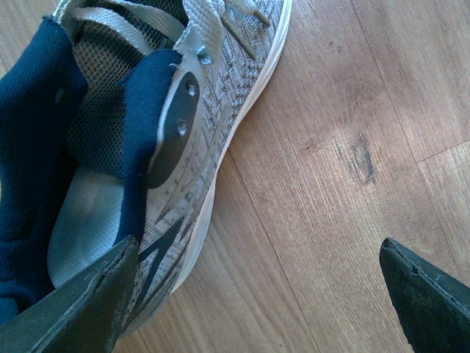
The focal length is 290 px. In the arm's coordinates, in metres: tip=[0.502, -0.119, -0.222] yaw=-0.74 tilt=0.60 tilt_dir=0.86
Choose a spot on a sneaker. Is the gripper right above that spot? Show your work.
Sneaker: pixel (131, 95)
Going straight down, the gripper lands at: (249, 224)
Offset right in the picture ~ -0.040 m
Offset up in the picture ~ 0.047 m
Picture right, in the arm's axes = (cos(yaw), sin(yaw)) = (cos(-0.74), sin(-0.74)) = (0.738, -0.674)
Picture up, in the arm's axes = (-sin(yaw), cos(yaw)) = (0.674, 0.738)
Move = offset right * picture right + offset up * picture up = -0.040 * (0.738, -0.674) + 0.047 * (0.674, 0.738) = (0.002, 0.062) m
New position = tip + move = (0.502, -0.119) + (0.002, 0.062) = (0.504, -0.057) m
Distance to move = sqrt(0.002**2 + 0.062**2) = 0.062 m
Lined up (within 0.02 m)? 0.062 >= 0.02, so no
